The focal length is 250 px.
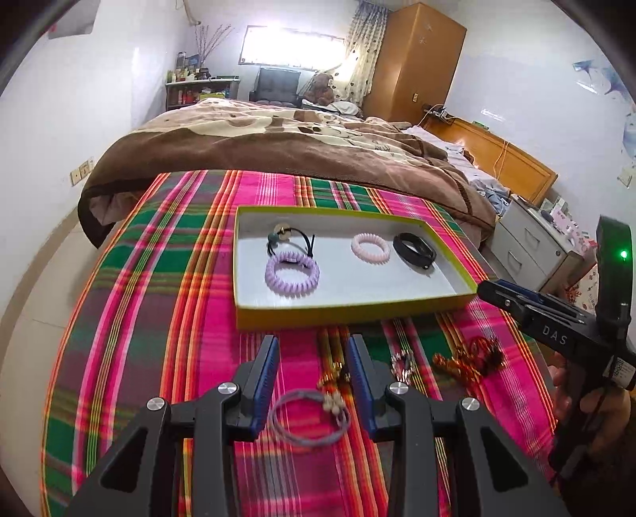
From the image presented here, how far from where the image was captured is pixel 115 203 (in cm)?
60.8

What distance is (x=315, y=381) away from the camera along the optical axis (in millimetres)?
179

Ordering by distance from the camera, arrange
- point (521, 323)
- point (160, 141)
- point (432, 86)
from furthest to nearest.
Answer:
point (432, 86) > point (160, 141) > point (521, 323)

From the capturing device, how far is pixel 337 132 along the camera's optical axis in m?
1.023

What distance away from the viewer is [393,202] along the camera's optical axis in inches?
17.83

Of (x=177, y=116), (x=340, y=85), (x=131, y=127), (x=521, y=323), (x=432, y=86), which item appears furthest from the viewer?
(x=340, y=85)

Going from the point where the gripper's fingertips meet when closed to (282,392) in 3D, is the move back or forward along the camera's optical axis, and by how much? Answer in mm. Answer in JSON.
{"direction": "forward", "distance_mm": 37}

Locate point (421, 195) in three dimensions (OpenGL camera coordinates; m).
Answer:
(0.399, 0.308, -0.822)

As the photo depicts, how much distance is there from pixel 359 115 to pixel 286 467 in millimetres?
2934

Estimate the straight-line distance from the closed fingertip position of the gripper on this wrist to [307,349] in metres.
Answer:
0.072

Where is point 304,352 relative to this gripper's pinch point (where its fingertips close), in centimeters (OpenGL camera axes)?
(-0.8, -2.7, -6.5)

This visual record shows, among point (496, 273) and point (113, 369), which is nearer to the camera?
point (113, 369)

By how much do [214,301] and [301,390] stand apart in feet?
0.363

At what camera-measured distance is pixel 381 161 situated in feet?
2.878

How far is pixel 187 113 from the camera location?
79.5cm

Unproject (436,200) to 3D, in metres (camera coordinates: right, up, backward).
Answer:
(0.474, 0.302, -0.839)

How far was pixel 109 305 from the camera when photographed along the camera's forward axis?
0.171 meters

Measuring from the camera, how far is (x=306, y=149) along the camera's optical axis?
0.757 meters

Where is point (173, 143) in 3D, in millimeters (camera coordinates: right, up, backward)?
(-449, 424, -591)

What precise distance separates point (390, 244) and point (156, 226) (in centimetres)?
31.9

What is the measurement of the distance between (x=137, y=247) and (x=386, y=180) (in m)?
0.781

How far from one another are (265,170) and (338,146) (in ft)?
1.271

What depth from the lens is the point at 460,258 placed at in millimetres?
364

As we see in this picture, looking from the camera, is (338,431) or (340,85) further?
(340,85)

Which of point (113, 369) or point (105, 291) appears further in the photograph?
point (105, 291)

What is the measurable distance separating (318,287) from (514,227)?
3.626 ft

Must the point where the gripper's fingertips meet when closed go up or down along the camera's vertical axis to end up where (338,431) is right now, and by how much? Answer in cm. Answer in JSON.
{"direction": "down", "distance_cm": 7.7}
